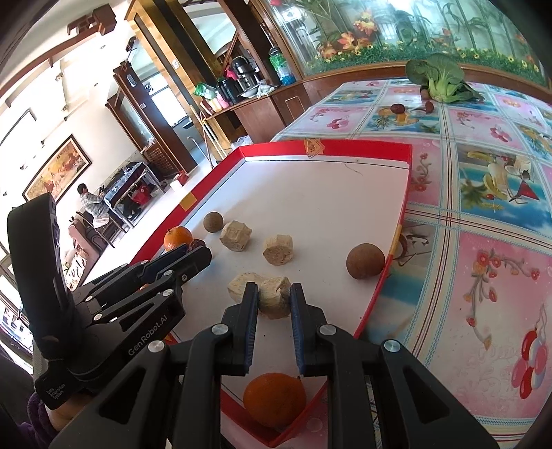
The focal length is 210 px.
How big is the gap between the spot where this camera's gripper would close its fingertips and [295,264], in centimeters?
4.1

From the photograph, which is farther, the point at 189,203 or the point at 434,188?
the point at 189,203

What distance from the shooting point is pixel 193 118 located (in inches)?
75.71

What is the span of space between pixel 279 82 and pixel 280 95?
167 mm

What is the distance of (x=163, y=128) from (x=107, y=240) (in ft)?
7.187

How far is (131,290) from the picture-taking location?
148mm

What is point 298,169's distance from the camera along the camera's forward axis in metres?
0.256

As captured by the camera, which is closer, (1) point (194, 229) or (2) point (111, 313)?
(2) point (111, 313)

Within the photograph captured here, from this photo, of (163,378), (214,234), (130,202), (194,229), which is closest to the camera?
(163,378)

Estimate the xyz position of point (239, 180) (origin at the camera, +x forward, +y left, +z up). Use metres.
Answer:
(0.300, 0.049, 0.078)

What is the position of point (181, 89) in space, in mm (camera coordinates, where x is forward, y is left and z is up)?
(1663, 942, 1478)

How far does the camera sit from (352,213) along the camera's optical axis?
0.581 ft

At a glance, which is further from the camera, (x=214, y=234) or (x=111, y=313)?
(x=214, y=234)

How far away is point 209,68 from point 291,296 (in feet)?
7.628

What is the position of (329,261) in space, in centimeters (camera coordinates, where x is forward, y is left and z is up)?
(15.5, -4.2, -2.1)

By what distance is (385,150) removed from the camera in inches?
7.50

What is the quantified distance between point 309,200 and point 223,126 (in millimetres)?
2018

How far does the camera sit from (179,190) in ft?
9.779

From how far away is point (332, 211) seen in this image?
0.617ft

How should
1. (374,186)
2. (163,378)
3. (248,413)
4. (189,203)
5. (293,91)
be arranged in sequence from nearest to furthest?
(163,378) → (248,413) → (374,186) → (189,203) → (293,91)

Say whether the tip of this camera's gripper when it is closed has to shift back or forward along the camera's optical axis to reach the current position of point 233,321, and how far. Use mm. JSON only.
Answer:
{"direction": "back", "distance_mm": 43}

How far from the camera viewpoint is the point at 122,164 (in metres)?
3.704

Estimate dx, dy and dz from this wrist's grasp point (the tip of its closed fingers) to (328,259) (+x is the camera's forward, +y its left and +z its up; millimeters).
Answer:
(27, -40, 17)

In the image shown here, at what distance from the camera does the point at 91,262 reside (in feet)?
9.443

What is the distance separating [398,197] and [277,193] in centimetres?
13.1

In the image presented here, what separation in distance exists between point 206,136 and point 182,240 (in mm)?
2144

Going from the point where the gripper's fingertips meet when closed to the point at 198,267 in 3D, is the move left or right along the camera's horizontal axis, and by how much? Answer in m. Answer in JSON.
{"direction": "left", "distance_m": 0.061}
